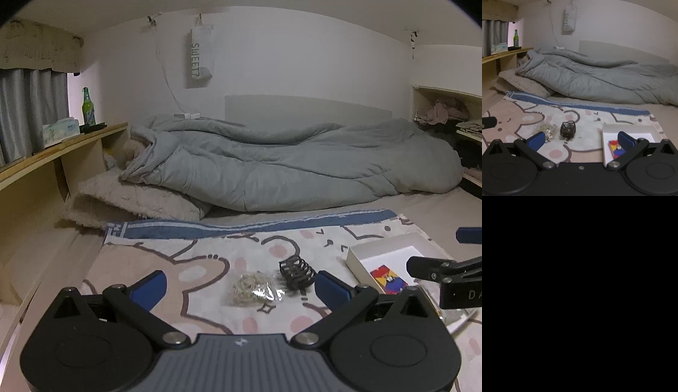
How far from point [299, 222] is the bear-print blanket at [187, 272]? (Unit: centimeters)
36.5 cm
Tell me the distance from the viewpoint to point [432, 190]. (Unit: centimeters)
84.6 cm
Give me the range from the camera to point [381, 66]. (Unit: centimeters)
103.0 cm
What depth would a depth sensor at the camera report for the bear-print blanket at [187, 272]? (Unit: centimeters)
51.1 cm
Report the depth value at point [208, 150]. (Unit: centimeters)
82.3 cm
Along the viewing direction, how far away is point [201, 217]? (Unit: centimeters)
76.0 cm
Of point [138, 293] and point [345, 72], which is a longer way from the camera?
point [345, 72]
